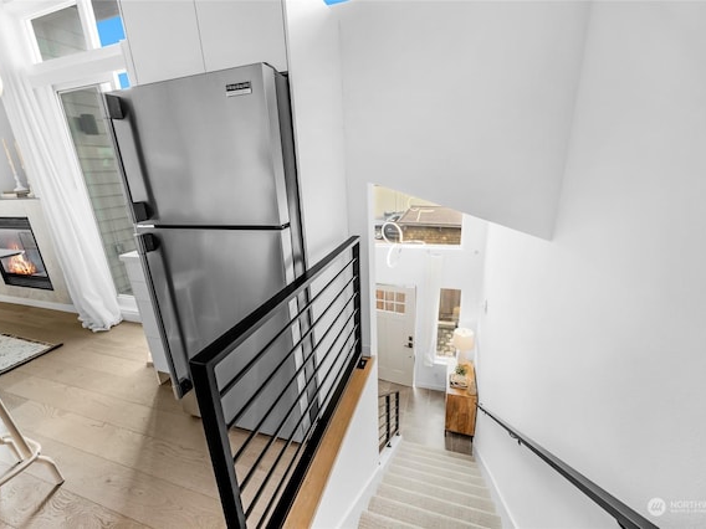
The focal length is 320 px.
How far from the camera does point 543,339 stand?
1954 mm

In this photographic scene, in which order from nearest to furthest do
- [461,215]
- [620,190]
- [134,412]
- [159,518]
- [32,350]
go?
1. [620,190]
2. [159,518]
3. [134,412]
4. [32,350]
5. [461,215]

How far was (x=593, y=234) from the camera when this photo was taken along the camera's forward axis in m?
1.42

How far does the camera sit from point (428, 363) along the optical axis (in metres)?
5.44

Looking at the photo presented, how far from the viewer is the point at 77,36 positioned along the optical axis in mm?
2753

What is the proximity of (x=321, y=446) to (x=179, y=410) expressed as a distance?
3.88ft

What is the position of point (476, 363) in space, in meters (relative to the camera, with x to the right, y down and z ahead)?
(1.75, 1.40, 4.63)

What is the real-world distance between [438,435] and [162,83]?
513cm

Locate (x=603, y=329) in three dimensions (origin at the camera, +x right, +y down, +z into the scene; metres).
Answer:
(1.00, 0.26, 1.32)

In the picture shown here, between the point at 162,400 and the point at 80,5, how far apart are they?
329 centimetres

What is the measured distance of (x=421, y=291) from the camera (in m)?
5.08

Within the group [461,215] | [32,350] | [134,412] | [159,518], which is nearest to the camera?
[159,518]

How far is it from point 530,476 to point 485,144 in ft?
6.85

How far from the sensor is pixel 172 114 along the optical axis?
53.6 inches

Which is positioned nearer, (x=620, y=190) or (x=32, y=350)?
(x=620, y=190)

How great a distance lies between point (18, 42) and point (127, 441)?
3.62m

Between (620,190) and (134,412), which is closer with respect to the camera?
(620,190)

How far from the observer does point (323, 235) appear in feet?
5.80

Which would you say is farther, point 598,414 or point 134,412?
point 134,412

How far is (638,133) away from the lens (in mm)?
1135

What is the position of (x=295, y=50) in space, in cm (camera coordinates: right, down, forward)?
(-25, -91, 136)

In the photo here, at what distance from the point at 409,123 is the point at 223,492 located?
1968 mm

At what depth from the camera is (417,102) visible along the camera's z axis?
1.91 meters
